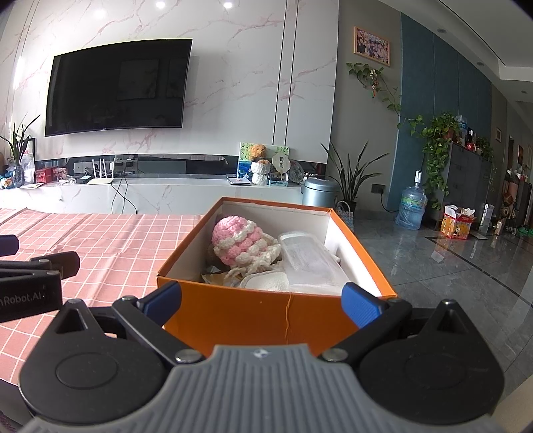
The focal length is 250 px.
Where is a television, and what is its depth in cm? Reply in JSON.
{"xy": [125, 85], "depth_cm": 139.3}
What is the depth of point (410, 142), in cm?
212.9
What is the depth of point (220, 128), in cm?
176.6
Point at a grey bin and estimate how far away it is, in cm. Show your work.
Location: (320, 193)
Opposite edges: (301, 190), (338, 195)
Size in pixels = √((338 − 301)² + (195 − 190)²) = 37 px
Actual size ≈ 25.3 cm
Distance from the camera = focal length × actual size ÷ size in pixels = 250 × 25.3 ÷ 37 = 170.9 cm
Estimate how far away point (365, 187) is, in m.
2.223
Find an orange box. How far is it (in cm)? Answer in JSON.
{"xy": [213, 314], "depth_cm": 19.7}
